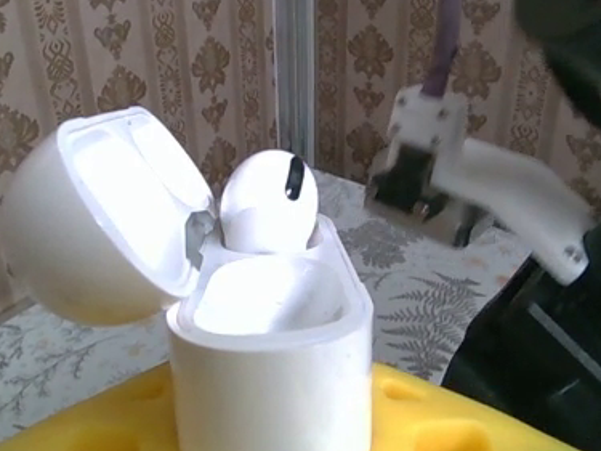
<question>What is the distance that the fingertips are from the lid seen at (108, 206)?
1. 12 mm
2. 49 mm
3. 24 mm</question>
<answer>2. 49 mm</answer>
